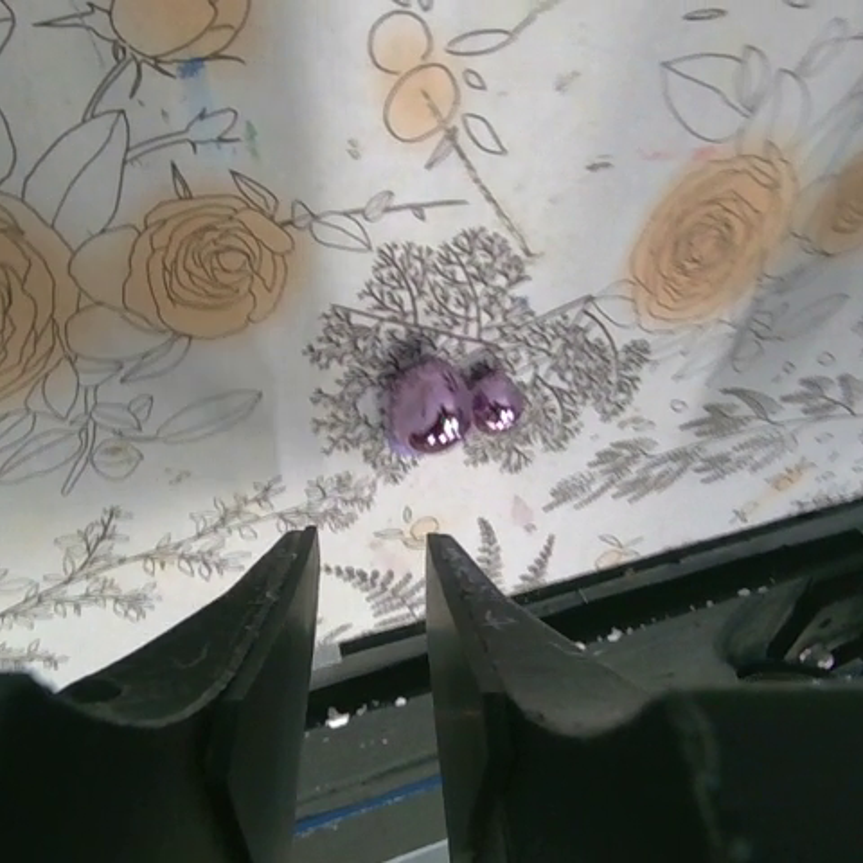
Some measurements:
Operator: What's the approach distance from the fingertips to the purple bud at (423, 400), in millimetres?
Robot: Roughly 24 millimetres.
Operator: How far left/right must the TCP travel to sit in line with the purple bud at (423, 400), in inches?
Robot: Just about 0.4 inches right.
